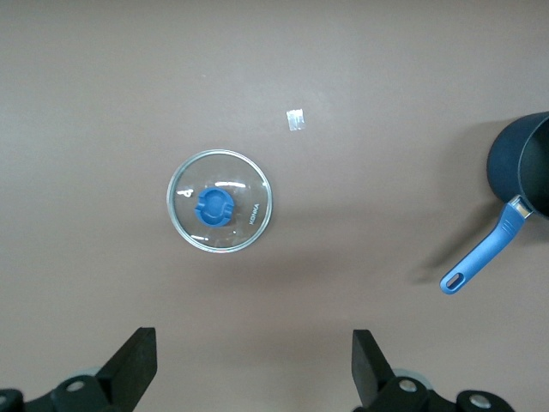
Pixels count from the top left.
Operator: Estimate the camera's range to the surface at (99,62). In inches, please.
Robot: 20.2 inches
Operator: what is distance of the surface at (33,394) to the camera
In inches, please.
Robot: 24.1 inches
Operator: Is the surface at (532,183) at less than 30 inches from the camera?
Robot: yep
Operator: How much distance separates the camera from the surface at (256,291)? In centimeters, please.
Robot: 57.7 centimeters
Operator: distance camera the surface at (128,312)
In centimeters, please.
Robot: 58.4 centimeters
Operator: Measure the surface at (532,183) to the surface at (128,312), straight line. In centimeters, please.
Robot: 71.6 centimeters
